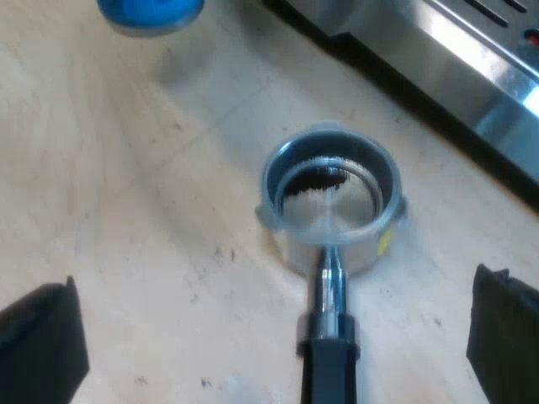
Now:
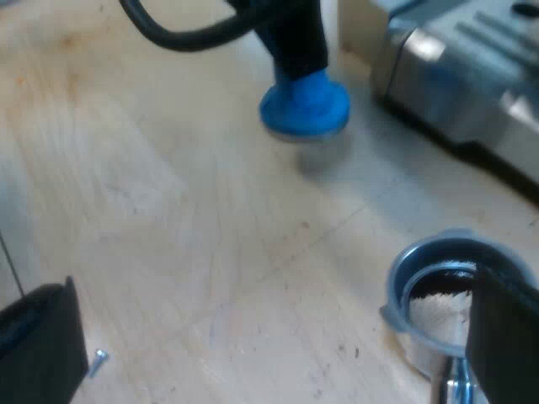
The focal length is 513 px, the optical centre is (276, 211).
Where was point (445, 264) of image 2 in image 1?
[316, 161]
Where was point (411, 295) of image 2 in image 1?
[284, 193]
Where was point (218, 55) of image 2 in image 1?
out of view
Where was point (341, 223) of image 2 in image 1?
[214, 124]
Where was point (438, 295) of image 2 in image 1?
[309, 190]
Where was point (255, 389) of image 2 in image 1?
[128, 296]
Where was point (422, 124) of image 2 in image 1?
[296, 19]
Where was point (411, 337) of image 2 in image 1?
[285, 233]
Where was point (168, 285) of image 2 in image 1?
[22, 196]
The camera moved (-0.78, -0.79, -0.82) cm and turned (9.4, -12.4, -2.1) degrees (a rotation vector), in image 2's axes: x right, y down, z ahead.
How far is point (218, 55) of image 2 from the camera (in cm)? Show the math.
Same point in image 1: out of view, so can't triangulate
Depth: about 38.5 cm
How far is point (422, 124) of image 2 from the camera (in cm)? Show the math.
Same point in image 1: (296, 19)
Lens distortion: small
With the camera's turn undone = (296, 19) rotated by (-9.4, 12.4, 2.1) degrees = (412, 109)
Disparity in y = 109 - 124 = -15 px
Pixels from centre = 109 - 211 = -102 px
Depth = (focal length * move down - pixels from centre * move ahead) / disparity = (513 * (-0.79) - (-102) * (-0.82)) / (-15) = (-405.27 - 83.64) / (-15) = -488.91 / (-15) = 32.6 cm
